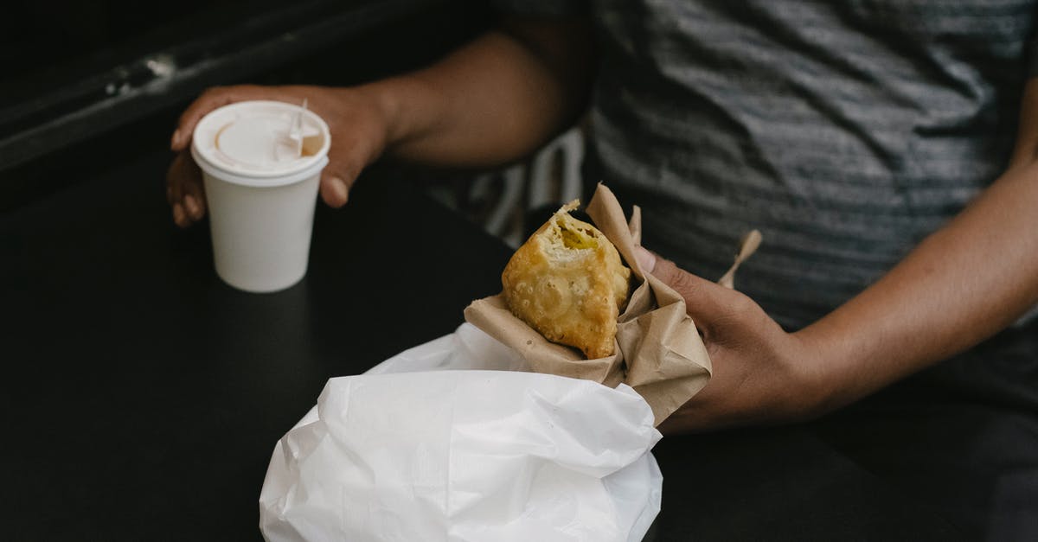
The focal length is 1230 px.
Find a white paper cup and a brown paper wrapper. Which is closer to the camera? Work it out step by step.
White paper cup: at (259, 190), depth ≈ 73.2 cm
Brown paper wrapper: at (639, 329), depth ≈ 64.1 cm
Compare the depths: 64.1 < 73.2
Closer: brown paper wrapper
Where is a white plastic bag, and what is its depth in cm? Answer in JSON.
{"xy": [465, 455], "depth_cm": 58.8}
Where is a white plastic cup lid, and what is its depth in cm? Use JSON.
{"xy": [259, 143], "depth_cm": 74.8}
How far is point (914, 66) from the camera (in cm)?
85.9
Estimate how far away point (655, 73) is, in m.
0.915
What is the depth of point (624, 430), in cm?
61.6
